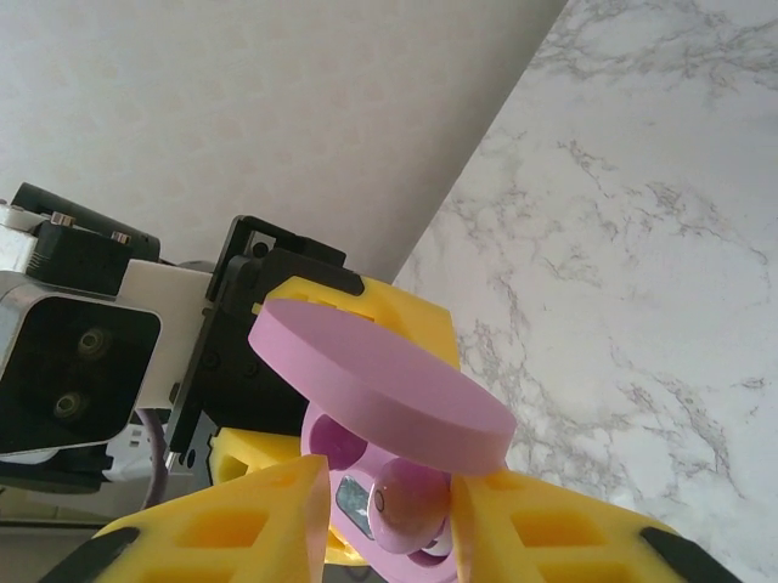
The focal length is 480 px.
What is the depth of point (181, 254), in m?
0.666
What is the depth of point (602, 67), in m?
0.542
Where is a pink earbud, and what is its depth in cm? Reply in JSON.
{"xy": [409, 503], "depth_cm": 9.0}
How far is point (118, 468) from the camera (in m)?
0.450
